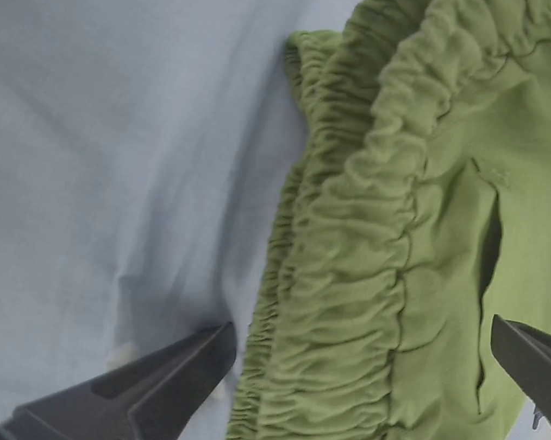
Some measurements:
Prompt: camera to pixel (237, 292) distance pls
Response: Around 3.2in.

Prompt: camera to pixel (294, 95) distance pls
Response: Around 3.3in.

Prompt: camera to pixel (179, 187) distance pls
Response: Around 2.8in.

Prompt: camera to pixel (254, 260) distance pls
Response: Around 3.3in.

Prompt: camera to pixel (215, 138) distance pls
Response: Around 2.9in.

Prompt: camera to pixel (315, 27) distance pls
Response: Around 3.4in.

